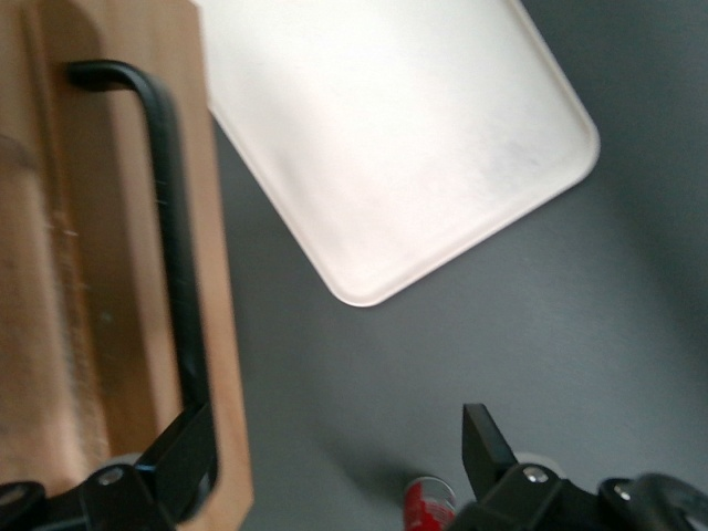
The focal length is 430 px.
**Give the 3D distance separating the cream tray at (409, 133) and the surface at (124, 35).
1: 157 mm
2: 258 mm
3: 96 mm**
2

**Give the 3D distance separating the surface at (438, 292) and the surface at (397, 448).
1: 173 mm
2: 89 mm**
1

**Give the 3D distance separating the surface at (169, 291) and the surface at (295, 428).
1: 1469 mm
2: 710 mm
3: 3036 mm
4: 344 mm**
4

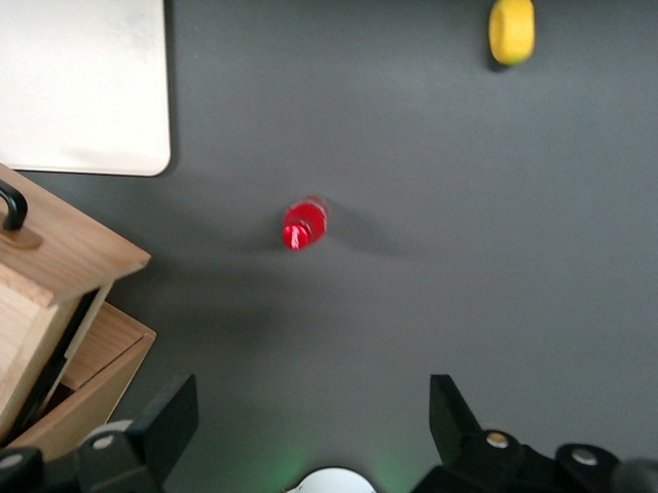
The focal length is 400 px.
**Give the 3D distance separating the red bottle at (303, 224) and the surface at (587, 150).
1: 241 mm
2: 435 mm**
2

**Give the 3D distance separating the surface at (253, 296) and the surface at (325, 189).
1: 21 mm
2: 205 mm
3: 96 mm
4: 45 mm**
2

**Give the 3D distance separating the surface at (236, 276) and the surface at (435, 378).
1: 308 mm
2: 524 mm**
2

